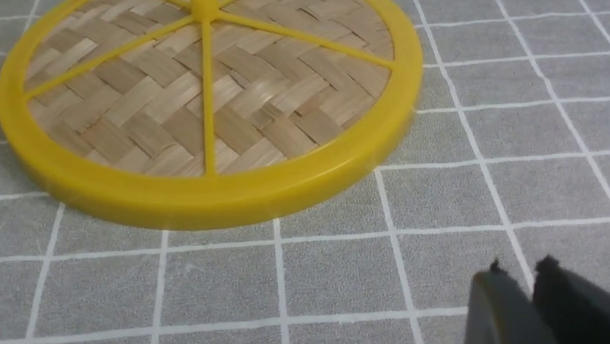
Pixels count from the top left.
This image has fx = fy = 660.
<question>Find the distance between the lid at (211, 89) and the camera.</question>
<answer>about 31.3 cm</answer>
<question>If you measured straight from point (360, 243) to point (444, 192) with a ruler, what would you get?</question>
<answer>about 4.8 cm</answer>
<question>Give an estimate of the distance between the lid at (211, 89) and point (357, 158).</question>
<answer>about 7.7 cm</answer>
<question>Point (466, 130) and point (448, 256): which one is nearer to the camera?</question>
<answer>point (448, 256)</answer>
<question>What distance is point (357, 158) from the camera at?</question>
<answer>about 29.7 cm</answer>
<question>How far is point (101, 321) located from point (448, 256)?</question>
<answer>about 14.2 cm</answer>
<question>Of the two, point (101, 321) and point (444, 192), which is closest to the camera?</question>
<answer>point (101, 321)</answer>
